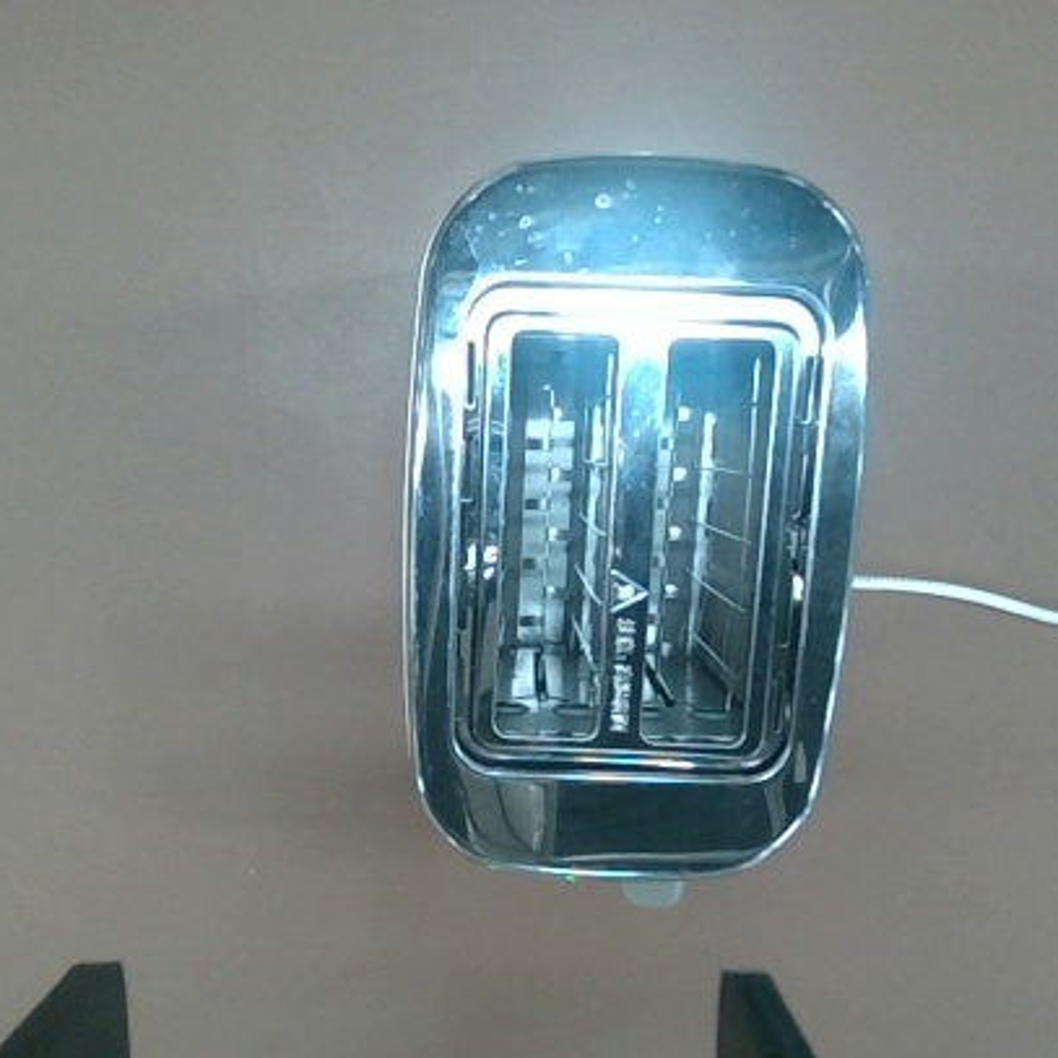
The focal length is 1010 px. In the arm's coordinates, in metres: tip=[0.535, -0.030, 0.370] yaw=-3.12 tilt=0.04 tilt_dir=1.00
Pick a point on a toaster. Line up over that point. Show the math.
Toaster: at (635, 627)
Going straight down, the gripper lands at: (475, 711)
Error right in the picture ≈ 0.056 m
Error up in the picture ≈ 0.031 m
Picture right, in the arm's axes = (cos(yaw), sin(yaw)) = (cos(-3.12), sin(-3.12)) = (-1.000, -0.022)
Picture up, in the arm's axes = (-sin(yaw), cos(yaw)) = (0.022, -1.000)
Move = error right · picture right + error up · picture up = 0.056 · (-1.000, -0.022) + 0.031 · (0.022, -1.000) = (-0.055, -0.032) m
Target = tip + move = (0.535, -0.030) + (-0.055, -0.032) = (0.480, -0.062) m
Distance to move = √((-0.055)² + (-0.032)²) = 0.064 m
Lined up before the move (within 0.02 m)? 0.064 ≥ 0.02, so no
